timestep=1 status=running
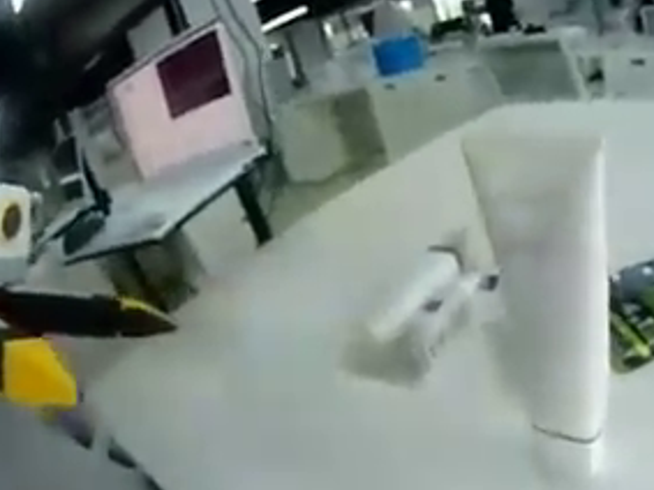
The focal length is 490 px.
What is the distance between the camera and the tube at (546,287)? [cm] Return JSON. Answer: {"value_cm": 19}
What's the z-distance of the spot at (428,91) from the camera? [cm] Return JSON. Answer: {"value_cm": 284}
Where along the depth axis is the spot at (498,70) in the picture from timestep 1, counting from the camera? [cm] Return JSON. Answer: {"value_cm": 212}
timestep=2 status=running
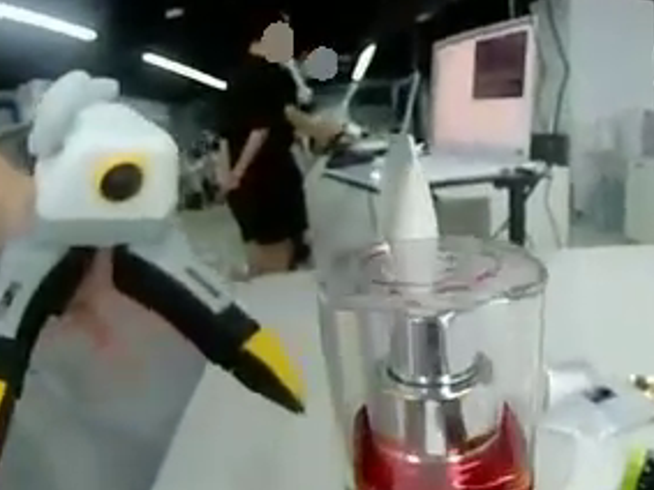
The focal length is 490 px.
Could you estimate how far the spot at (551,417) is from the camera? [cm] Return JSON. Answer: {"value_cm": 29}
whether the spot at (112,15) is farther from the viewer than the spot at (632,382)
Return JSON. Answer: {"value": true}
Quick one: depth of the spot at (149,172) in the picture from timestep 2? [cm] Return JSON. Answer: {"value_cm": 23}
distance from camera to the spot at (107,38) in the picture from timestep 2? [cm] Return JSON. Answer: {"value_cm": 474}
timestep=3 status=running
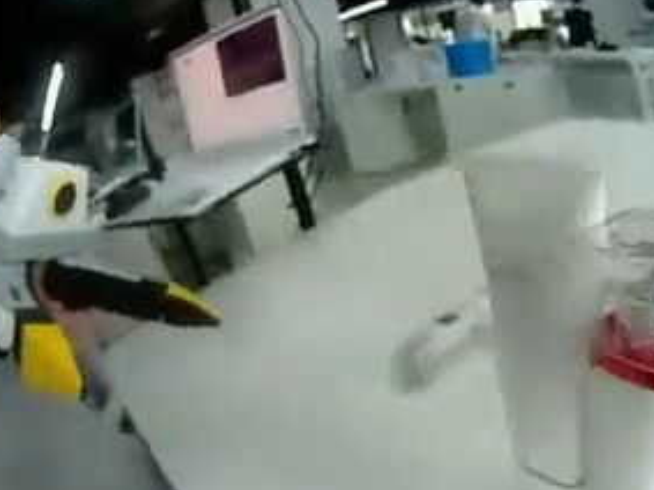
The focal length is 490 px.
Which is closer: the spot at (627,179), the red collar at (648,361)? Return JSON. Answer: {"value": "red collar at (648,361)"}
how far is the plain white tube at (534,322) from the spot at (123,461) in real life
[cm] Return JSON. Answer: {"value_cm": 39}
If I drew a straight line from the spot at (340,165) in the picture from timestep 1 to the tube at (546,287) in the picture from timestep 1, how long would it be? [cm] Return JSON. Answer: {"value_cm": 398}
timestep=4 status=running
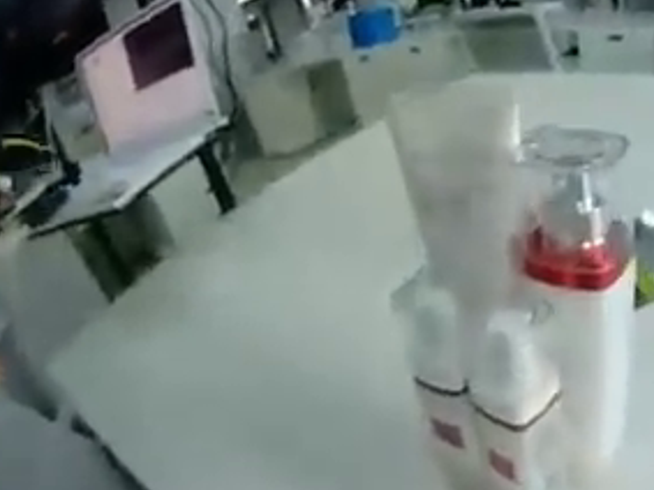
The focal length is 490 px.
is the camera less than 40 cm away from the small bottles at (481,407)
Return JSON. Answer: {"value": true}
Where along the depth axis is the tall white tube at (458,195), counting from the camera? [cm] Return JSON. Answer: {"value_cm": 19}
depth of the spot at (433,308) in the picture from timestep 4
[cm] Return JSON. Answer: {"value_cm": 18}
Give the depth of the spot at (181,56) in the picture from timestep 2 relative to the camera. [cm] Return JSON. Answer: {"value_cm": 514}
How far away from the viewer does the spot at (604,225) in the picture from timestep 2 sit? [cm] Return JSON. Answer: {"value_cm": 402}
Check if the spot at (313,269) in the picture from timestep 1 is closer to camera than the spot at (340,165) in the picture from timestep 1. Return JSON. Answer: {"value": true}
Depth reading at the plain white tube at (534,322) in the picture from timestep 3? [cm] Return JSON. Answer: {"value_cm": 17}
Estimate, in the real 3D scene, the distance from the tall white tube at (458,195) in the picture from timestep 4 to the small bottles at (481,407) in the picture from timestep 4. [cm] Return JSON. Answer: {"value_cm": 8}
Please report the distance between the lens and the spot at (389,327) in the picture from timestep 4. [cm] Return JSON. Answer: {"value_cm": 37}
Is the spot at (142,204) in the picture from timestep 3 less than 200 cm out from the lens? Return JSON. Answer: {"value": true}
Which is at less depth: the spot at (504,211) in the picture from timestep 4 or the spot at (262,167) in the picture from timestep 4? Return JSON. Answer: {"value": "spot at (504,211) in the picture from timestep 4"}
